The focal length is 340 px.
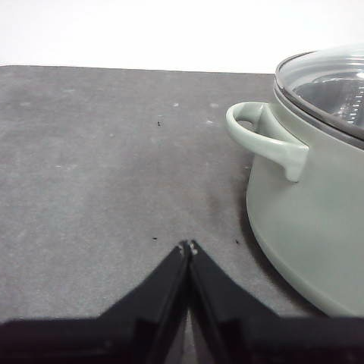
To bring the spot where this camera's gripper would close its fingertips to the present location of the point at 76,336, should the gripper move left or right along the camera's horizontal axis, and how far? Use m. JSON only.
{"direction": "left", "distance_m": 0.019}

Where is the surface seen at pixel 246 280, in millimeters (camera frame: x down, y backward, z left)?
(78, -272, -51)

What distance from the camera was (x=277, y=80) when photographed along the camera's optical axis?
245 mm

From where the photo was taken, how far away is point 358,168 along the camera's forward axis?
176 millimetres

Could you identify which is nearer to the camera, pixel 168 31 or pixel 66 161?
pixel 66 161

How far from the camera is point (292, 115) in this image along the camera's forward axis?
21.0 centimetres

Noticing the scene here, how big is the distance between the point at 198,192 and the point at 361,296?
0.199 m

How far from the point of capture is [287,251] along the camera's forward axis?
23.4 centimetres

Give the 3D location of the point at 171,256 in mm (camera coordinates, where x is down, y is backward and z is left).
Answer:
(25, -115, 4)

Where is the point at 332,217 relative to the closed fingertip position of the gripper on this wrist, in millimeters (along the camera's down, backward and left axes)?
(-6, -65, -84)

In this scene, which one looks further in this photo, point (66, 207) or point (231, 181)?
point (231, 181)

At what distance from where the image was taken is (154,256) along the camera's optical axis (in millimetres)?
290

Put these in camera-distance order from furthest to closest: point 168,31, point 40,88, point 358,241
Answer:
point 168,31 > point 40,88 > point 358,241

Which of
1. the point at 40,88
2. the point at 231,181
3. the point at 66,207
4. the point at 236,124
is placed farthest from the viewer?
the point at 40,88

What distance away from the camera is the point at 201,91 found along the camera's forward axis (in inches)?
25.19

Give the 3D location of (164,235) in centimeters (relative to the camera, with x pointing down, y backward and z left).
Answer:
(4.8, -31.1, 1.6)

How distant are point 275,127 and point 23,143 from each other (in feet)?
1.129

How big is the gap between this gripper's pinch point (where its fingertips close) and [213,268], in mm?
28

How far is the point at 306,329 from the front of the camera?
0.179ft

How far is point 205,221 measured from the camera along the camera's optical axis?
13.01 inches

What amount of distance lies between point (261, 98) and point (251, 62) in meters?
0.183

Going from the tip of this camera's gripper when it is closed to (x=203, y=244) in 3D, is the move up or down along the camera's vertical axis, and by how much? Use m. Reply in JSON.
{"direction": "down", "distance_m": 0.028}

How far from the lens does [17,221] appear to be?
1.049 feet

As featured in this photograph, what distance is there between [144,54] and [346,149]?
25.24 inches

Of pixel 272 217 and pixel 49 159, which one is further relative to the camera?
pixel 49 159

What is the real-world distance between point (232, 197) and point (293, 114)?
0.537ft

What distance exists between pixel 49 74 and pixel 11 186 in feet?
1.301
